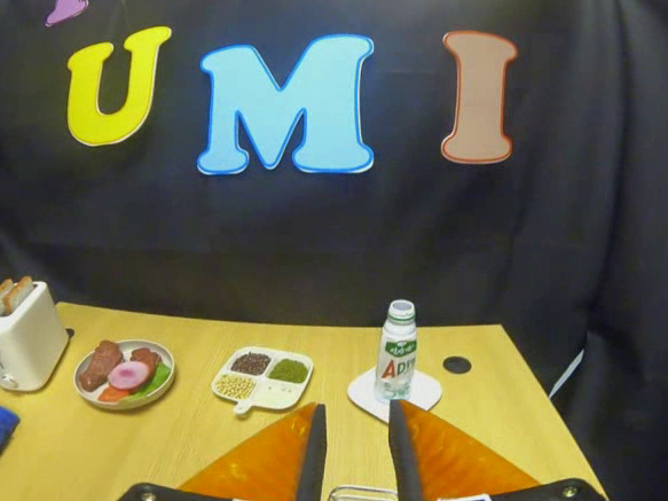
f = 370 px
pale wooden table (x, y): (96, 474)
distance from camera to the small bottle: 49.1 centimeters.
white divided tray position in the image: (264, 378)
nearest pick (the spot at (204, 488), the spot at (119, 57)): The spot at (204, 488).
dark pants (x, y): No dark pants in view.
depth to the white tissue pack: Can't see any white tissue pack.
the white coaster distance from viewpoint: 54.0 centimeters.
